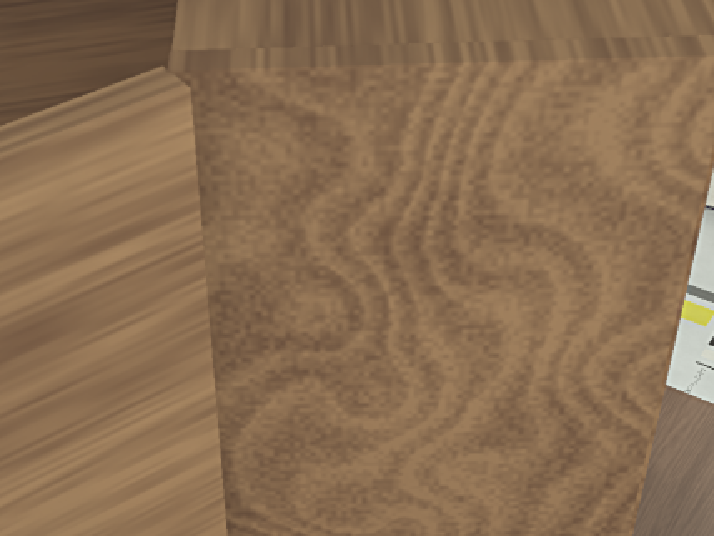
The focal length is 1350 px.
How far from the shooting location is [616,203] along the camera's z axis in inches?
16.01

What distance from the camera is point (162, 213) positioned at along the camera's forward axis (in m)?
0.384

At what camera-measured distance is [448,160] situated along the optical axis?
394mm

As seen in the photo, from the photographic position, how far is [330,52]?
378 mm

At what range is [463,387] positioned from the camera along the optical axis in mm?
452

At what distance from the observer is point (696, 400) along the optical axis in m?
0.884

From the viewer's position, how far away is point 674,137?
0.393 metres
